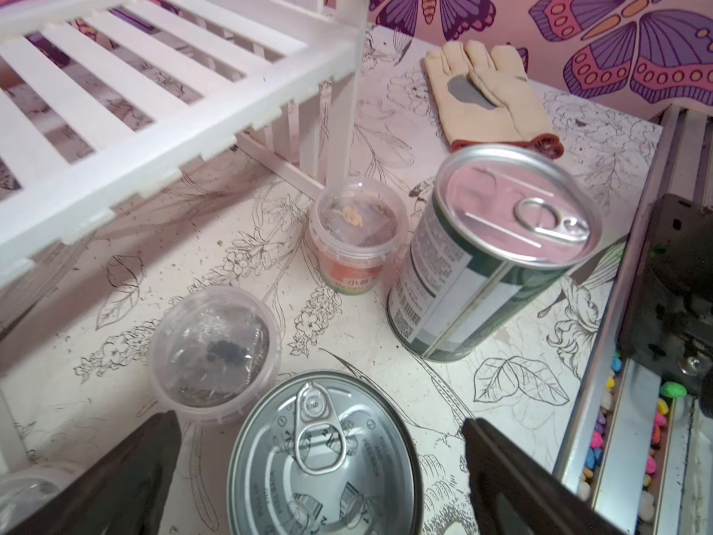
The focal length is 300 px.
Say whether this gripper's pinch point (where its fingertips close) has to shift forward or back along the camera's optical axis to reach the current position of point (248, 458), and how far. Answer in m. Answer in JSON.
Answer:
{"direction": "forward", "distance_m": 0.038}

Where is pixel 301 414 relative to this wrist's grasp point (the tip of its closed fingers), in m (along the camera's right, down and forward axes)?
(-0.016, 0.017, 0.048)

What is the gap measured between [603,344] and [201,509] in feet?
0.982

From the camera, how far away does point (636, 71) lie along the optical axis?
1.481ft

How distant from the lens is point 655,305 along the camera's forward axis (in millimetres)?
266

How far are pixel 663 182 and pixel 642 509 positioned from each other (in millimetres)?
323

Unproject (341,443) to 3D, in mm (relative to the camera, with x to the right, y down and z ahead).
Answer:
(-8, 77, 142)

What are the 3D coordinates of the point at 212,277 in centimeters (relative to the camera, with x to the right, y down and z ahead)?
(-12.4, 0.8, 24.2)

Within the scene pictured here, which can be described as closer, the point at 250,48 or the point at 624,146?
the point at 250,48

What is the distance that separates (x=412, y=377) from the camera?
22.3 cm

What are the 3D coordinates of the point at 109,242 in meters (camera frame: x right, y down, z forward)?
(-0.226, -0.021, 0.248)

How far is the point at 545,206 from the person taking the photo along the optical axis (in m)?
0.156

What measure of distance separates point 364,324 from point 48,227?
0.193 meters

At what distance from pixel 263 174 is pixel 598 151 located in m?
0.400

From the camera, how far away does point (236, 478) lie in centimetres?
12.8

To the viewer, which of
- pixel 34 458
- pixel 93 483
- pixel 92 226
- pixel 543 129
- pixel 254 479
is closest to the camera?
pixel 93 483

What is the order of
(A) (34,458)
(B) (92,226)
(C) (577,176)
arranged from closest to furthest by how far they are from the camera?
(B) (92,226), (A) (34,458), (C) (577,176)

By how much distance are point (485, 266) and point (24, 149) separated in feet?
0.693

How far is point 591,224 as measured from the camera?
0.152 meters

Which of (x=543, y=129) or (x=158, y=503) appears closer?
(x=158, y=503)

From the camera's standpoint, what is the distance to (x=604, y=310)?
0.274m

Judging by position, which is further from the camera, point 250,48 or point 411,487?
point 250,48

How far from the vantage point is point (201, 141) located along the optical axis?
0.127 m

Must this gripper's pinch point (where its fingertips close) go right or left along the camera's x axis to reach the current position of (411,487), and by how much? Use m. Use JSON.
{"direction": "right", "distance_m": 0.034}

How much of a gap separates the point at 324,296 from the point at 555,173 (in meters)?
0.166

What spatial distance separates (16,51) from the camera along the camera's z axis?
160 mm

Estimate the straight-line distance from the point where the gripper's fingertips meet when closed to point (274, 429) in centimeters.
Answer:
5.9
